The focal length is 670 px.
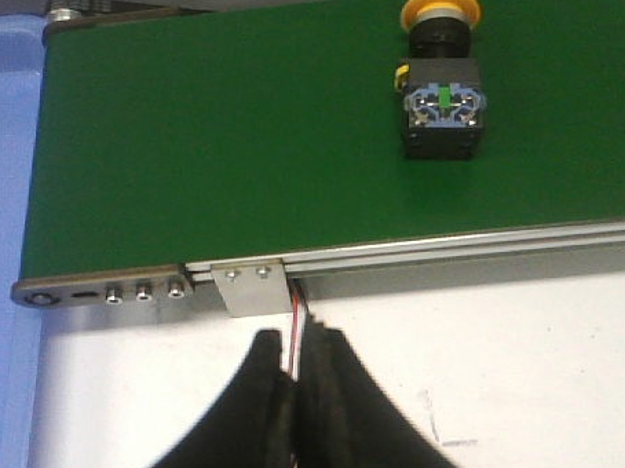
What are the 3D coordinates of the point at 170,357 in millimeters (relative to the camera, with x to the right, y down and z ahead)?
(-76, 65, 358)

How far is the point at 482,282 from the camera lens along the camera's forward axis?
36.6cm

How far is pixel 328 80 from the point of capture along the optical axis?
344 millimetres

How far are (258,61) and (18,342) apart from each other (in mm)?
186

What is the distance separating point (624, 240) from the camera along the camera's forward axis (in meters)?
0.32

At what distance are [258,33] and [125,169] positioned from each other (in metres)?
0.10

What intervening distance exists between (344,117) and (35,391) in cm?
20.0

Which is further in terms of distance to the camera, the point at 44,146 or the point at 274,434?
the point at 44,146

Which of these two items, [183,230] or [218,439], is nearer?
[218,439]

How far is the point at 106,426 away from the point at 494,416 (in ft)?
0.64

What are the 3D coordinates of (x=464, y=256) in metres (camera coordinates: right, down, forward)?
(0.071, 0.011, 0.315)

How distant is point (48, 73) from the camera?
35.6 centimetres

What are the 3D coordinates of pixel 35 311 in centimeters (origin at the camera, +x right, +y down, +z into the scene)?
(-14.0, 3.9, 34.0)

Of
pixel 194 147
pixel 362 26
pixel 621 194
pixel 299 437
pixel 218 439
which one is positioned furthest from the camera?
pixel 362 26

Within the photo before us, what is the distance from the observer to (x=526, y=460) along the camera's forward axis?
0.33 metres

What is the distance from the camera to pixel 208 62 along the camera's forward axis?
353mm

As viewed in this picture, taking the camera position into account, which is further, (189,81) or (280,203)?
(189,81)

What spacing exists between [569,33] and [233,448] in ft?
1.07

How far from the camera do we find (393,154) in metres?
0.32

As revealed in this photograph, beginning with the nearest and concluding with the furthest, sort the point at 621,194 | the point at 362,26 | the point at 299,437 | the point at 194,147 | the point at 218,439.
the point at 218,439, the point at 299,437, the point at 621,194, the point at 194,147, the point at 362,26

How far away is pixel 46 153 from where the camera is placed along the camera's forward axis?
336mm

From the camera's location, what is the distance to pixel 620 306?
35.6cm

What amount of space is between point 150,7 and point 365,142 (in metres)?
0.15
